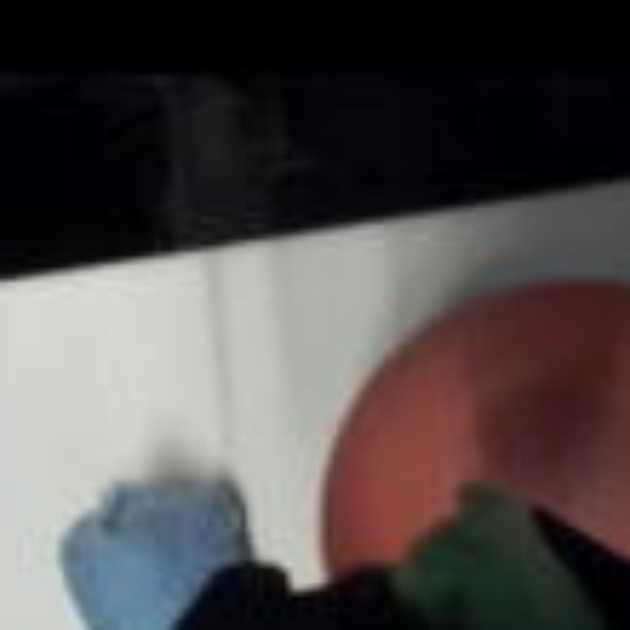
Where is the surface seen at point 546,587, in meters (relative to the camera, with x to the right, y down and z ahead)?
(0.042, 0.049, 0.116)

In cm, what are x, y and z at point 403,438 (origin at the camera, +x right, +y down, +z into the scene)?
(3.5, 4.8, 26.8)

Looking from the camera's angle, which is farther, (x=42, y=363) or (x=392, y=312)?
(x=42, y=363)

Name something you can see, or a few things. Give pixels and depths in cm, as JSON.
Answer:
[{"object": "green triangle", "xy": [506, 604], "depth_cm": 11.3}, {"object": "pink bowl", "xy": [604, 426], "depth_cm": 26.2}]

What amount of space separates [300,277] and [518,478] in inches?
4.91

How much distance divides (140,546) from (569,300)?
19.0 cm

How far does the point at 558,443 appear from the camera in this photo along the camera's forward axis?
267 millimetres

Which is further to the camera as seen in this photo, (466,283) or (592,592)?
(466,283)

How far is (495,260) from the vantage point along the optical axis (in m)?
0.280

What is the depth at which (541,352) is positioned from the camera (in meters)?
0.259

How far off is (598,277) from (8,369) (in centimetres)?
27.2

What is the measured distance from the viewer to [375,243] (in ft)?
0.964

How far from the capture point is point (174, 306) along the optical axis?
1.056ft

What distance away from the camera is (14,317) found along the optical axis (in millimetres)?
346

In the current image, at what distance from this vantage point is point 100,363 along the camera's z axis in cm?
33.4

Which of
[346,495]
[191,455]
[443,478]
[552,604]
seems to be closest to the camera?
[552,604]

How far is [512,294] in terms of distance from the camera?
23.4 centimetres

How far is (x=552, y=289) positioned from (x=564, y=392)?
5.6 cm
